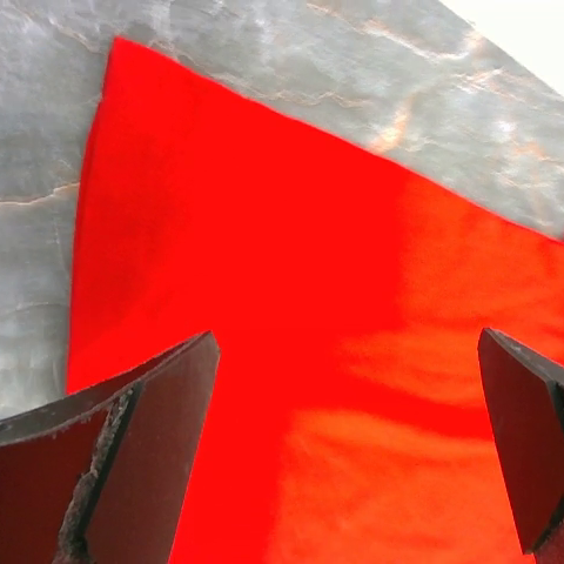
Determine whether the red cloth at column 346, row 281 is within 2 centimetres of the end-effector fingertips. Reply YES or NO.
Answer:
NO.
